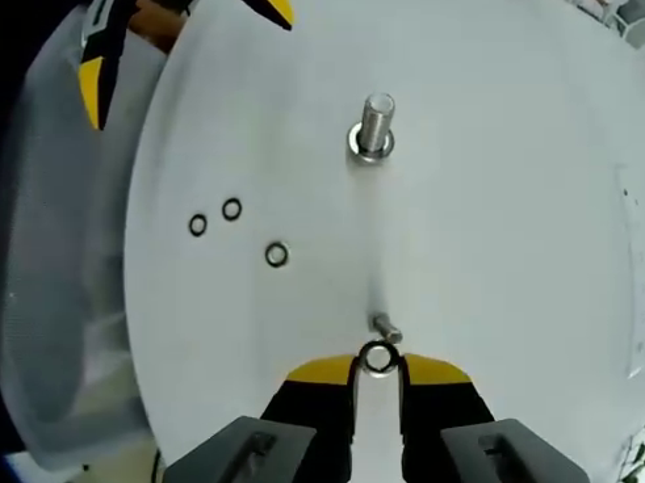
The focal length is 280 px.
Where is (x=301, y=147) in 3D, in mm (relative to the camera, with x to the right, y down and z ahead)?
(-19, -76, 219)

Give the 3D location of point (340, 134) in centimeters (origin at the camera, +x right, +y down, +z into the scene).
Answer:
(1.3, -8.8, 21.9)

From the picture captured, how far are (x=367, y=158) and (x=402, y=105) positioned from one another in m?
0.07

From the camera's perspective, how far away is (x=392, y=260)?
7.99 inches

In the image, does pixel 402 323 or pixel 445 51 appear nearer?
pixel 402 323

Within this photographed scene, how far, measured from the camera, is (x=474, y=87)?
0.723 feet

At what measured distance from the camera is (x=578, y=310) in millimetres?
184

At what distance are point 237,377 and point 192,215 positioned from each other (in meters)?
0.14

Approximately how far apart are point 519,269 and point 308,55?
0.28m

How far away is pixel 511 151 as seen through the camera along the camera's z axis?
0.687 feet

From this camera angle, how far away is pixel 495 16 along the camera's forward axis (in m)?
0.24

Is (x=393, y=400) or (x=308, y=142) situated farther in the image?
(x=308, y=142)

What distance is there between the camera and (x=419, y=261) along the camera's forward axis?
0.20m

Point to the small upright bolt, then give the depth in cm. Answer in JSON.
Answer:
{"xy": [388, 328], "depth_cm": 18.9}

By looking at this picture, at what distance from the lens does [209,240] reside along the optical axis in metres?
0.21

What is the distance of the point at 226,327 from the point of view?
204 mm

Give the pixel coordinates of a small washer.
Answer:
(367,353)

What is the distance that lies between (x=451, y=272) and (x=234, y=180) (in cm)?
18.9
